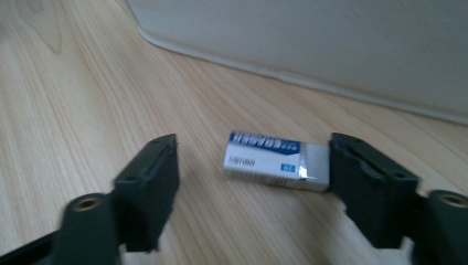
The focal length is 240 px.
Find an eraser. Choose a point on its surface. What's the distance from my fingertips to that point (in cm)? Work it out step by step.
Where the fingertips would meet: pixel (252, 146), depth ≈ 11.2 cm
Eraser: pixel (277, 160), depth ≈ 9.7 cm
Ahead = object depth - fingertip depth = 9.7 - 11.2 = -1.5 cm
Right of the fingertips ≈ 0.9 cm
Down from the fingertips ≈ 0.5 cm
Distance = sqrt(ahead^2 + right^2 + down^2) = sqrt((-1.5)^2 + 0.9^2 + 0.5^2) = 1.8 cm
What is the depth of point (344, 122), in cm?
12.0
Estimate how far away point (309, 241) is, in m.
0.093
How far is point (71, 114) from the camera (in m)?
0.122
